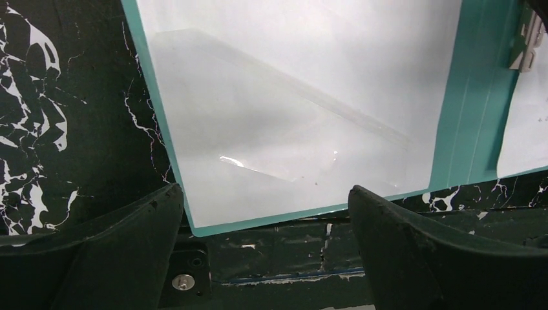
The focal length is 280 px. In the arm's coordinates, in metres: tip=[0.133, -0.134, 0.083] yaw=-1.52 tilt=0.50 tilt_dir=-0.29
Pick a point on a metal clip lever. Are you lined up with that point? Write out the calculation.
Metal clip lever: pixel (531, 30)
Where the gripper would land: (249, 145)
Offset right in the picture ~ 0.209 m
Offset up in the picture ~ 0.080 m
Picture right, in the arm's axes = (cos(yaw), sin(yaw)) = (cos(-1.52), sin(-1.52)) = (0.051, -0.999)
Picture up, in the arm's axes = (-sin(yaw), cos(yaw)) = (0.999, 0.051)
Move = offset right * picture right + offset up * picture up = 0.209 * (0.051, -0.999) + 0.080 * (0.999, 0.051) = (0.091, -0.205) m
Target = tip + move = (0.133, -0.134) + (0.091, -0.205) = (0.224, -0.339) m
Distance to move = sqrt(0.091**2 + (-0.205)**2) = 0.224 m
Lined up (within 0.02 m)? 0.224 >= 0.02, so no
